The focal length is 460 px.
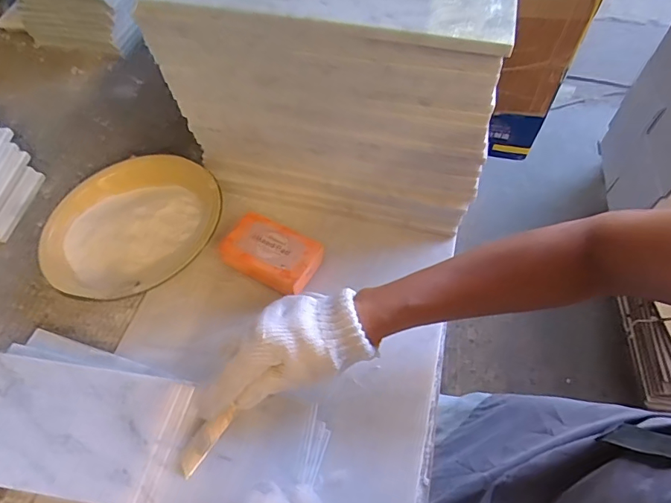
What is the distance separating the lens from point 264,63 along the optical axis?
1.354ft

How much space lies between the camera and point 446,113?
0.409 metres

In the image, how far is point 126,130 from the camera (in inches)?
25.55

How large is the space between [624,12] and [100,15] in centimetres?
196.5

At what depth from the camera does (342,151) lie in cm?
47.6

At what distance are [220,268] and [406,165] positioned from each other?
224 mm

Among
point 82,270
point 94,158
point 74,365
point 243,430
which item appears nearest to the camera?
point 243,430

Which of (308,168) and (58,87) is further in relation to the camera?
(58,87)

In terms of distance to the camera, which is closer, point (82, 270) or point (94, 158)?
point (82, 270)

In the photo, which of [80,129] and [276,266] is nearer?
[276,266]

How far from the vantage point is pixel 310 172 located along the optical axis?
0.510 metres

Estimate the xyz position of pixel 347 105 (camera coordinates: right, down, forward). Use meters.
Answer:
(0.011, -0.135, 0.428)

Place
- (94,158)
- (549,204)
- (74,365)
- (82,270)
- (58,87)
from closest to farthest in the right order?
(74,365), (82,270), (94,158), (58,87), (549,204)

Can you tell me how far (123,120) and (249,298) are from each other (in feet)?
1.233

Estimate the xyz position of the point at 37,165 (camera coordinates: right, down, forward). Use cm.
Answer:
(-39.6, -11.4, 61.4)

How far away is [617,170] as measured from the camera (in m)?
1.258

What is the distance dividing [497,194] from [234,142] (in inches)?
50.08

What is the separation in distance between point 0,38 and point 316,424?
83.6 centimetres

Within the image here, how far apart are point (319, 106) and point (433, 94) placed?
4.19 inches

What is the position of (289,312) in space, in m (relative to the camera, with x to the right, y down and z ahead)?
(-0.037, 0.049, 0.371)

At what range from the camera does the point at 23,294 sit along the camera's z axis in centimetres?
50.6

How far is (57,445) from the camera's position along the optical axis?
1.228 feet

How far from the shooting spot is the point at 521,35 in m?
0.439
